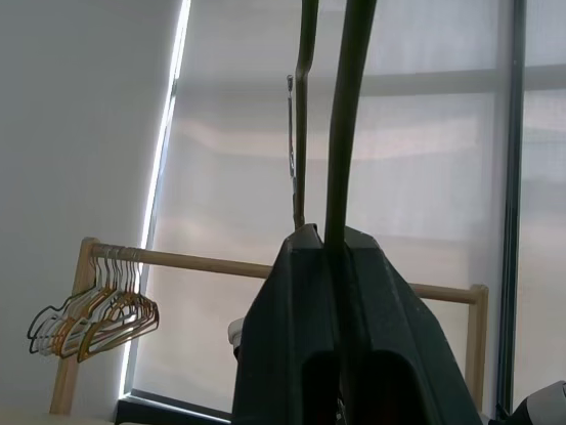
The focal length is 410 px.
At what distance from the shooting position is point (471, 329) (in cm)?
74.9

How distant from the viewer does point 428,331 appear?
0.217 ft

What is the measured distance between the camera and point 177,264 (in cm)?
79.9

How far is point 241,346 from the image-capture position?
6.8 cm

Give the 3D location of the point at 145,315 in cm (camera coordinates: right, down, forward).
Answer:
(-30.2, 22.8, 88.6)

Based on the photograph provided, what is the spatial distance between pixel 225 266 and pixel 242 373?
0.742 metres

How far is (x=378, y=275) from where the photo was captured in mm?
71

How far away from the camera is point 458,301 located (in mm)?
748

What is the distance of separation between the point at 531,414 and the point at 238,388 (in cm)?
43.6

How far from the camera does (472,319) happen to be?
0.748m

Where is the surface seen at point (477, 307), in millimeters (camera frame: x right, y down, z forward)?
(362, 177, 743)

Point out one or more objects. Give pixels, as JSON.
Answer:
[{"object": "wire", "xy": [352, 102]}]

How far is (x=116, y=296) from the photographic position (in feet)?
2.626

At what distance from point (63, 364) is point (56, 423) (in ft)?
0.338
